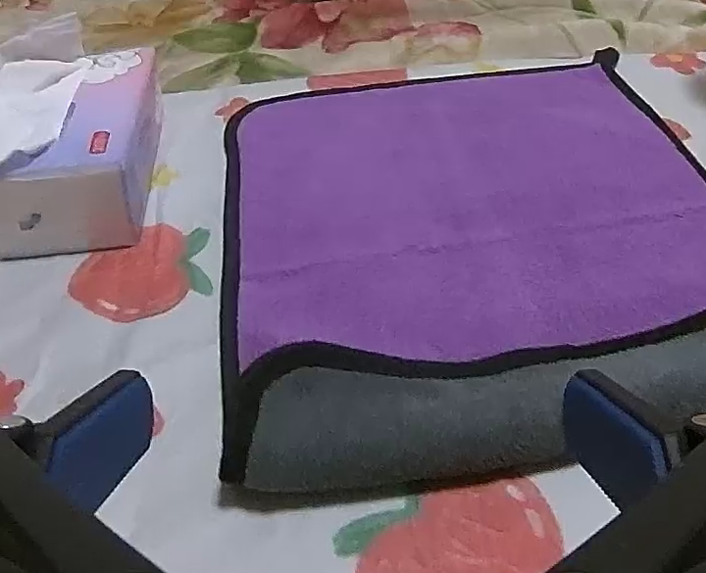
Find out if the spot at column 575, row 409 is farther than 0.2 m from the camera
no
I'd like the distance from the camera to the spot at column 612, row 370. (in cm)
About 29.1 cm.
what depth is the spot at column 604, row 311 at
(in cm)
33.2 cm or so.
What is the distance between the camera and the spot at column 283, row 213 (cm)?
Maybe 40.3 cm.
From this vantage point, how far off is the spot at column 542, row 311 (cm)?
33.4 cm, roughly.
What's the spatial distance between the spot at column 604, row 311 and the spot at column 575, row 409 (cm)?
About 20.8 cm.
